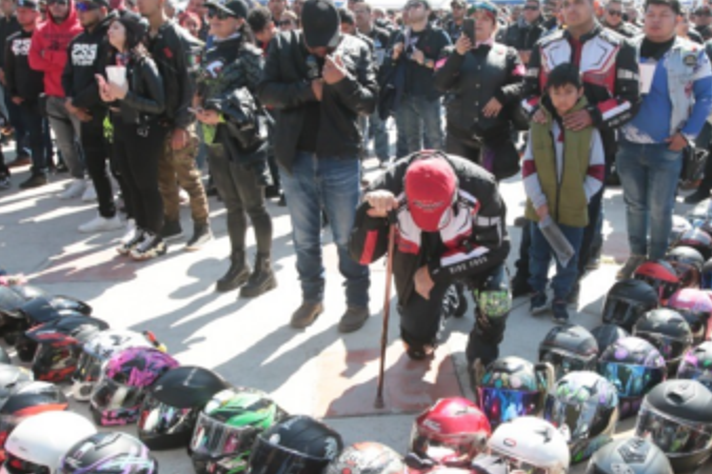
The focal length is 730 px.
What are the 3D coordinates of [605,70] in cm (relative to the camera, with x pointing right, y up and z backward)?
(201, 133, -567)

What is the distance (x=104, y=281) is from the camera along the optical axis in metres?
7.57

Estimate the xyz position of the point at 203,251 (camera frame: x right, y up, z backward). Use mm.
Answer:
(-1610, -162, -8260)

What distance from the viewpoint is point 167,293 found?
23.6ft

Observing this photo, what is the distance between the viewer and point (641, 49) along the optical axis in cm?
629

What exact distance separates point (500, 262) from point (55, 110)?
7138 mm

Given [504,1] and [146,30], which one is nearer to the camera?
[146,30]

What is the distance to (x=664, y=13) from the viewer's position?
621 centimetres

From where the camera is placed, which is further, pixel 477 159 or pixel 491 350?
pixel 477 159

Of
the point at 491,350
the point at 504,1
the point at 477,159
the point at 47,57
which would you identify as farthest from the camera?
the point at 504,1

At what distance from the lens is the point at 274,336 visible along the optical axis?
618cm

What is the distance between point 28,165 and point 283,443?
34.0 feet

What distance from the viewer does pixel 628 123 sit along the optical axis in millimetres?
5959

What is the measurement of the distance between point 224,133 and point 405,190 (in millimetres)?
2634

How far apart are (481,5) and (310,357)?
4875 mm

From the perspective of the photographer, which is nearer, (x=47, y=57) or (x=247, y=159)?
(x=247, y=159)

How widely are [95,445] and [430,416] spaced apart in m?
1.74

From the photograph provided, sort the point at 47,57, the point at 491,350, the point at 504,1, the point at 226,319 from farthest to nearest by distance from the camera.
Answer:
the point at 504,1, the point at 47,57, the point at 226,319, the point at 491,350

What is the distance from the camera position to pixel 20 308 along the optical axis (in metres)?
5.88

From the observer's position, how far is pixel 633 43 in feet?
18.7

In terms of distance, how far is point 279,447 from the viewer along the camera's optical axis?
3.83 m

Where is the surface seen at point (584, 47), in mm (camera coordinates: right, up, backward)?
(1879, 1546, -5795)

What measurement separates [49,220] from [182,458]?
6.00 m
